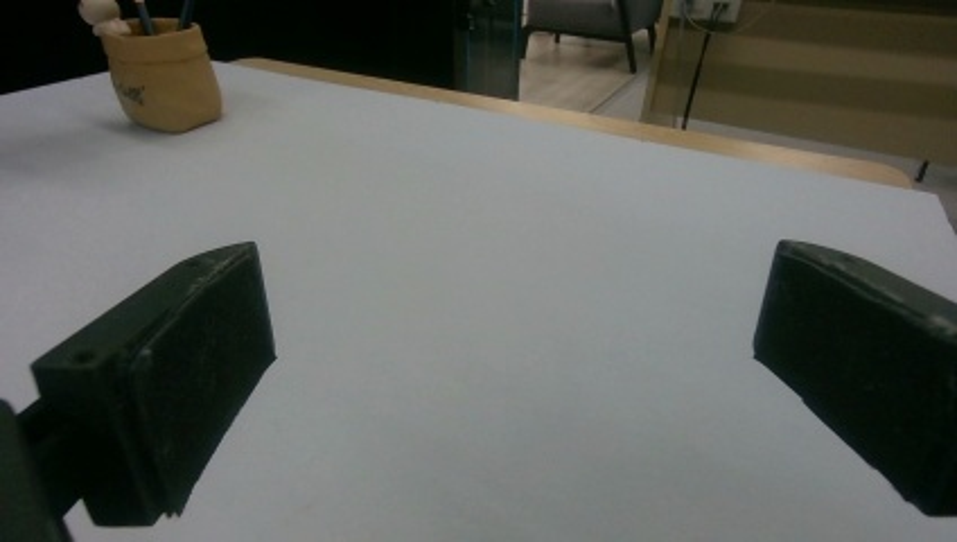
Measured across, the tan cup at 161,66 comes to 7.7 cm.
